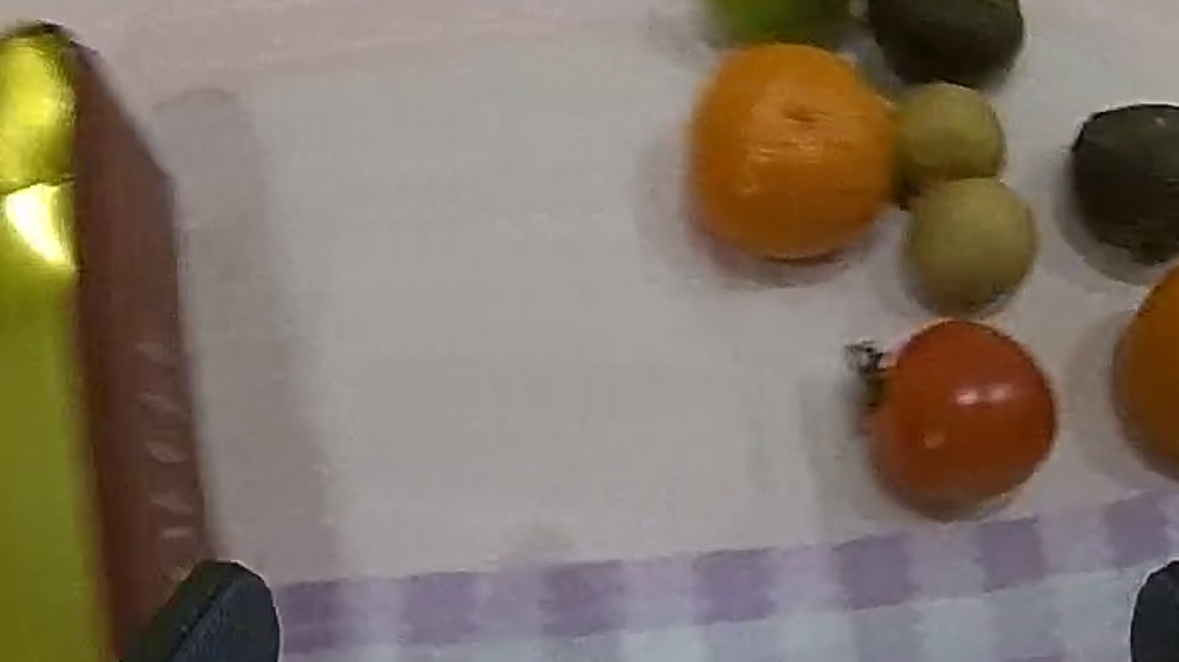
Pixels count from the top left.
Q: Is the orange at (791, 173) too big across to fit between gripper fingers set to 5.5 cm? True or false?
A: false
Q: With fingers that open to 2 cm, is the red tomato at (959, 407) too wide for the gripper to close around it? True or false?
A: true
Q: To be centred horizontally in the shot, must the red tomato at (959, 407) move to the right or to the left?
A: left
